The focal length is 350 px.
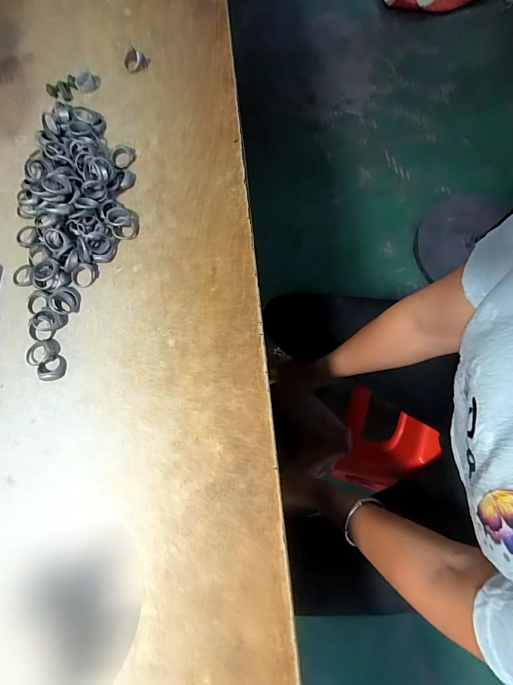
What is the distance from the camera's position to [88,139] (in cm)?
36.0

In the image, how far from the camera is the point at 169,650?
25.8cm

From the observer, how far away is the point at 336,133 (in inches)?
54.78

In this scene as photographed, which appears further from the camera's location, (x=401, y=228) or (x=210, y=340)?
(x=401, y=228)

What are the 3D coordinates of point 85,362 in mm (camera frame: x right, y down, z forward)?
(-153, 18, 312)

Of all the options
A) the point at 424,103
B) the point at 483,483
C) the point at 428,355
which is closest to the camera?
the point at 483,483

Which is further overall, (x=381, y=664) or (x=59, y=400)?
(x=381, y=664)

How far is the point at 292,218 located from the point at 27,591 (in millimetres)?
1223

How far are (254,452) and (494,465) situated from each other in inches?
6.78

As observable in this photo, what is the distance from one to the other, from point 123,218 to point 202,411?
206 millimetres

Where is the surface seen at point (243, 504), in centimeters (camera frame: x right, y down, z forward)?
(-1.1, 13.1, 28.2)

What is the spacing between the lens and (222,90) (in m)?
0.395

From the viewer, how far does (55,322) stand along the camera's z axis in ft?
1.048

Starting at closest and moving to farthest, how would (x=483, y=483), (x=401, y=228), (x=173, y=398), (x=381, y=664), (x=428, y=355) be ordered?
(x=483, y=483) → (x=173, y=398) → (x=428, y=355) → (x=381, y=664) → (x=401, y=228)

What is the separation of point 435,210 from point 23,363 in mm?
1282

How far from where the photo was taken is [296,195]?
133.8cm

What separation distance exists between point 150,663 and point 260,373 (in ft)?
0.755

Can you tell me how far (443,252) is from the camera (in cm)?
114.4

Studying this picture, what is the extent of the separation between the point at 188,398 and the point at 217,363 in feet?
0.130

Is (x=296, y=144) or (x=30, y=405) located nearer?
(x=30, y=405)

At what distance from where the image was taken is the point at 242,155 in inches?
14.51

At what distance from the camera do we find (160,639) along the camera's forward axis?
260mm

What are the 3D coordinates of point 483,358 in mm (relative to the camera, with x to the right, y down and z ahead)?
(165, 11, 252)
